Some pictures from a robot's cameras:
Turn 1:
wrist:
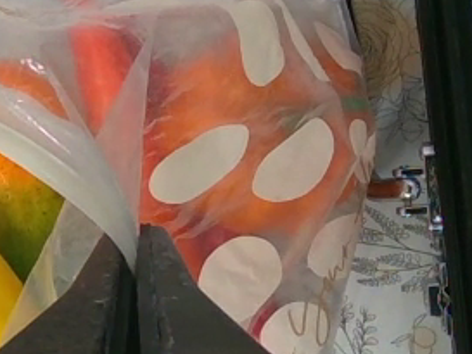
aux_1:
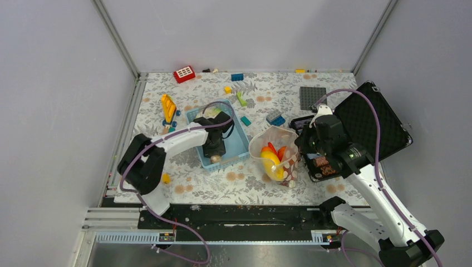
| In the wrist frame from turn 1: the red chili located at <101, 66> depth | 6.8 inches |
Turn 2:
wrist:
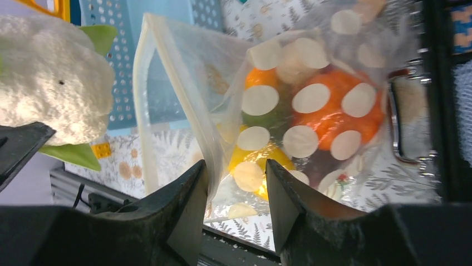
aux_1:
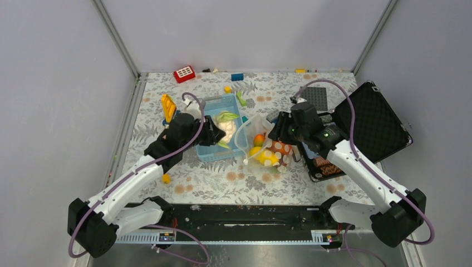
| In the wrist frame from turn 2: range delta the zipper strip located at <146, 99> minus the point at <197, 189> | 5.6 inches |
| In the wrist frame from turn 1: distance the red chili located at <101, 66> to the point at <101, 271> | 2.8 inches |
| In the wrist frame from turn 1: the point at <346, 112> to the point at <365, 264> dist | 4.0 inches |
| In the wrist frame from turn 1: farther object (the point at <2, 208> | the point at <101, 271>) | The point at <2, 208> |
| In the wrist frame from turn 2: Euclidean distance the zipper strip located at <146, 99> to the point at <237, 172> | 4.9 inches |
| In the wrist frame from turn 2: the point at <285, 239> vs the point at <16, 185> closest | The point at <285, 239> |
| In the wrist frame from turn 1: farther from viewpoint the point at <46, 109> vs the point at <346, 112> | The point at <346, 112> |
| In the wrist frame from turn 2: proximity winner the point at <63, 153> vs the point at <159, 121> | The point at <63, 153> |
